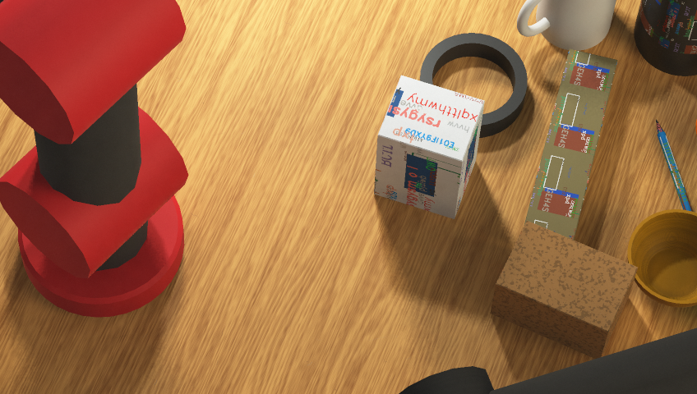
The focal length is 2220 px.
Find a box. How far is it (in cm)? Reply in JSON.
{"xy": [571, 143], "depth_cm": 197.9}
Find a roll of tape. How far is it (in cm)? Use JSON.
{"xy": [491, 53], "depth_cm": 204.8}
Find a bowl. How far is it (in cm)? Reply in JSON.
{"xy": [666, 257], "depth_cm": 196.4}
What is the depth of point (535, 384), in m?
1.636
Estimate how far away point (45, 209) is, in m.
1.788
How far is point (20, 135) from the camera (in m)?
2.013
